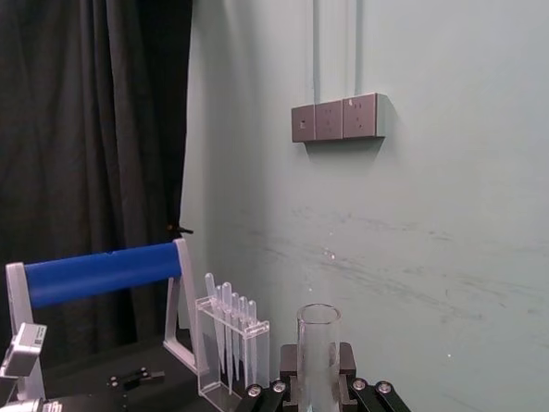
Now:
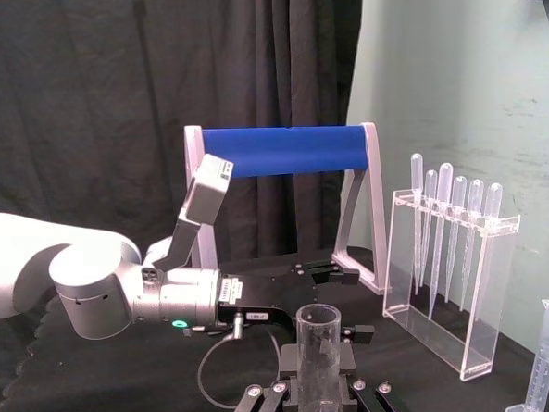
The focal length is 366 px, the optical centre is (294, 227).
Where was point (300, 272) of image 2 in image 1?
[114, 384]
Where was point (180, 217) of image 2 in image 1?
[0, 374]
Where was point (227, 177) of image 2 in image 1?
[40, 341]
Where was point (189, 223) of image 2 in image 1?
[8, 378]
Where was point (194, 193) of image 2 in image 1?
[13, 356]
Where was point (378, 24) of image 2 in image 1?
[203, 128]
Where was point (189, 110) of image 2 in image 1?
[14, 205]
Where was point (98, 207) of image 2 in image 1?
out of view
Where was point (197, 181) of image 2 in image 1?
[15, 349]
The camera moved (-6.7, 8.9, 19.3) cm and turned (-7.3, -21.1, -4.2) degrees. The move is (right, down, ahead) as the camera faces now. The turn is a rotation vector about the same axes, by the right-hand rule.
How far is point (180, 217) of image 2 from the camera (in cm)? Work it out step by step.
Match in image 1: (0, 374)
Lens distortion: small
With the camera's turn undone = (0, 374) rotated by (7.3, 21.1, 4.2) degrees = (177, 288)
Shift in y = 288 - 217 = 71 px
Pixels from centre = 288 - 227 = 61 px
Depth = (focal length * move down - pixels from centre * move ahead) / shift = (366 * 8.9 - 61 * 19.3) / 71 = (3257.4 - 1177.3) / 71 = 2080.1 / 71 = 29.3 cm
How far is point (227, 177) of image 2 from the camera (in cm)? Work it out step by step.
Match in image 1: (40, 341)
Lens distortion: small
With the camera's turn undone = (40, 341) rotated by (7.3, 21.1, 4.2) degrees = (204, 267)
Shift in y = 267 - 177 = 90 px
Pixels from centre = 267 - 227 = 40 px
Depth = (focal length * move down - pixels from centre * move ahead) / shift = (366 * 8.9 - 40 * 19.3) / 90 = (3257.4 - 772) / 90 = 2485.4 / 90 = 27.6 cm
